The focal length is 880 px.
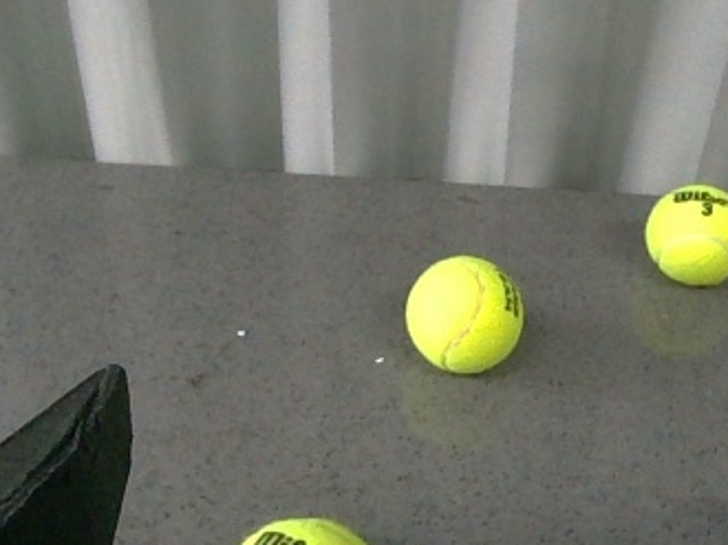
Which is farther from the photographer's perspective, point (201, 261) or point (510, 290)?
point (201, 261)

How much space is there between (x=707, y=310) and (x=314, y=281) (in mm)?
262

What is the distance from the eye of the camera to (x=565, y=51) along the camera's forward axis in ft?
2.14

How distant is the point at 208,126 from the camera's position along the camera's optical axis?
73.1 centimetres

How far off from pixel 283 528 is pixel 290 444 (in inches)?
4.60

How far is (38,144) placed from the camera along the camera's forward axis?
75.5 cm

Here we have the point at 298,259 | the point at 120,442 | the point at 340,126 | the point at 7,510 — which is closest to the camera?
the point at 7,510

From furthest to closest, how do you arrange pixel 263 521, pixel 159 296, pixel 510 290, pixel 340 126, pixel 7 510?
1. pixel 340 126
2. pixel 159 296
3. pixel 510 290
4. pixel 263 521
5. pixel 7 510

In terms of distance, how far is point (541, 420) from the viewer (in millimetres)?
485

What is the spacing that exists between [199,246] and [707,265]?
344 millimetres

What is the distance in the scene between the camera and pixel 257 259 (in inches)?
23.96

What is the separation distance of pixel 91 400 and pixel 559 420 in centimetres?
42.1

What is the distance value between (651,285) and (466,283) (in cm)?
18.5

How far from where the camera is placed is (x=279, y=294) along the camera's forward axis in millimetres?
575

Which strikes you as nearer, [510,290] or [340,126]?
[510,290]

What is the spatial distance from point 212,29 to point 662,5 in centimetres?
34.2

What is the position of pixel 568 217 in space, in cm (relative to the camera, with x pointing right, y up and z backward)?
(15.8, 4.3, -67.5)

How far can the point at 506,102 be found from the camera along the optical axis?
0.66 meters

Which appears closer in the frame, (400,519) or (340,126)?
(400,519)

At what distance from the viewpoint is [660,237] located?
1.918ft

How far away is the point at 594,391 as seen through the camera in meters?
0.51

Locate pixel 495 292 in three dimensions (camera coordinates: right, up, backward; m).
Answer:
(0.072, -0.010, -0.481)

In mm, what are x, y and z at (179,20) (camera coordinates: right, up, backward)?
(-139, 191, -663)
